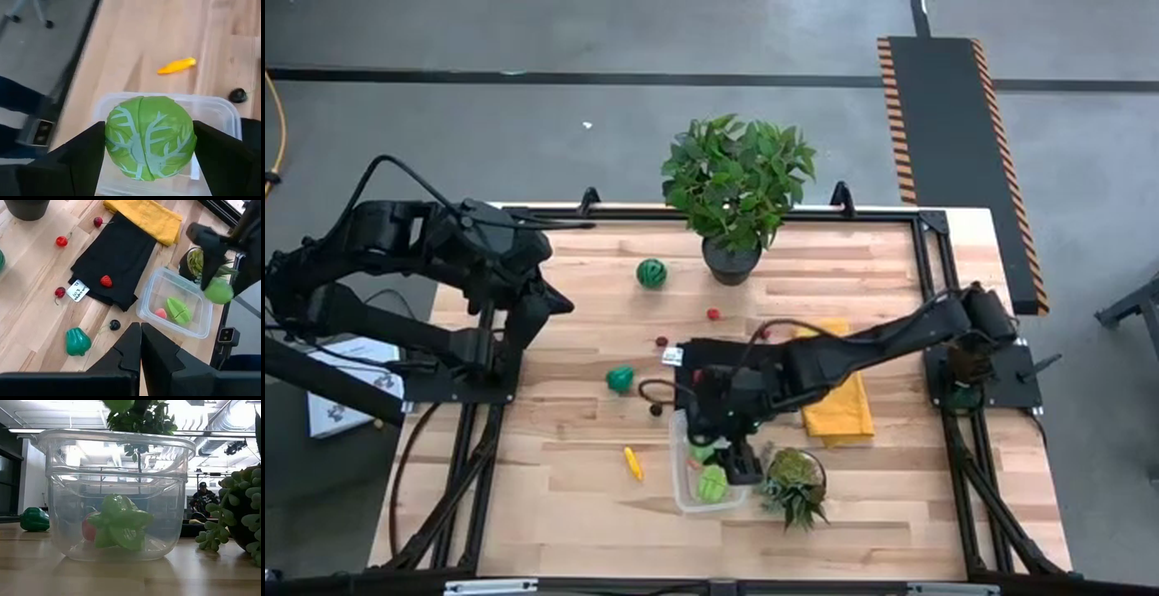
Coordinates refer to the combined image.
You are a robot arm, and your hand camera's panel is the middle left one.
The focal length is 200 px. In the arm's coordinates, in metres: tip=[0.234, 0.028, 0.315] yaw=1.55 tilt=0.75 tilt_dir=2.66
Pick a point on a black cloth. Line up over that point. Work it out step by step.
Black cloth: at (121, 254)
Going straight down, the gripper lands at: (71, 353)
Error right in the picture: about 0.109 m
Error up in the picture: about 0.247 m
Picture right, in the arm's axes = (cos(yaw), sin(yaw)) = (cos(1.55), sin(1.55)) = (0.021, 1.000)
Picture up, in the arm's axes = (-sin(yaw), cos(yaw)) = (-1.000, 0.021)
Move = error right * picture right + error up * picture up = 0.109 * (0.021, 1.000) + 0.247 * (-1.000, 0.021) = (-0.245, 0.114) m
Goal = tip + move = (0.234, 0.028) + (-0.245, 0.114) = (-0.011, 0.142) m
Distance to move = sqrt((-0.245)^2 + 0.114^2) = 0.270 m
Lined up before moving (within 0.02 m)? 0.270 >= 0.02, so no
